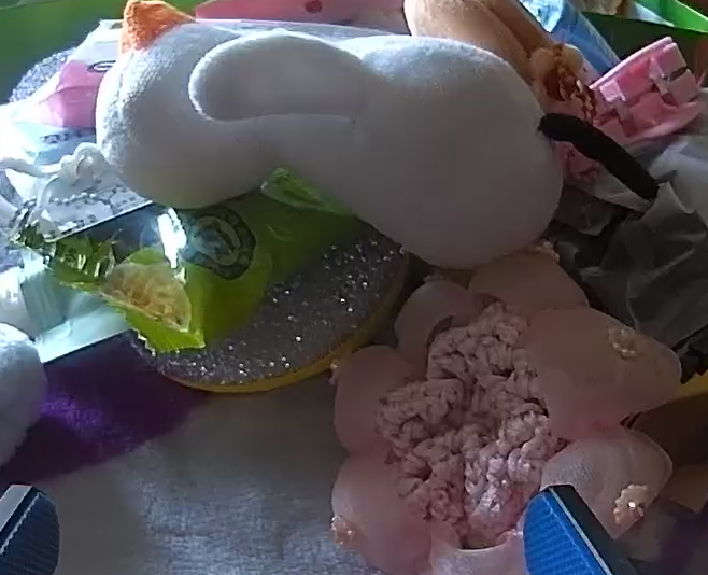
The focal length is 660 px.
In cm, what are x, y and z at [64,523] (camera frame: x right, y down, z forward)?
(-6.9, 5.7, 14.2)

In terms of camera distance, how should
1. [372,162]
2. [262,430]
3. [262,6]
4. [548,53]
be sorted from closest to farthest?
[372,162], [548,53], [262,430], [262,6]

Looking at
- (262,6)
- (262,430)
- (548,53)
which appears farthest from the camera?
(262,6)

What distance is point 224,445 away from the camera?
167mm

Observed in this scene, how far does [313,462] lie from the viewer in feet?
0.547

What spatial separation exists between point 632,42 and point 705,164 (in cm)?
25.0

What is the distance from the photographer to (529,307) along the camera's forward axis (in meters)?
0.140

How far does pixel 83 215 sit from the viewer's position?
148mm

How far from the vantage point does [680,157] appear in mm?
167

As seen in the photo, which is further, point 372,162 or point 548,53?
point 548,53

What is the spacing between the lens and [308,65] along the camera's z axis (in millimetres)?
108

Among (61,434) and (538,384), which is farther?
(61,434)

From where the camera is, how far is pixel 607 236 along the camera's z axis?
0.515ft

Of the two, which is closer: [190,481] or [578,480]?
[578,480]

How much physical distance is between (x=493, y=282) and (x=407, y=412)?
0.113 ft

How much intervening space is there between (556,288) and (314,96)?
0.225ft

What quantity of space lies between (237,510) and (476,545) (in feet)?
0.193

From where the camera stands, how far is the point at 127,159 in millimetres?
124

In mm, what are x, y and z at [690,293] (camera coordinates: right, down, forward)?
(84, 1, 151)

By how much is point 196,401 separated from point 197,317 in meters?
0.051

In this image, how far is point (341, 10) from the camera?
0.273 m

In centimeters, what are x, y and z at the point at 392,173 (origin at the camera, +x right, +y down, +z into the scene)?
(0.7, -2.1, 12.0)
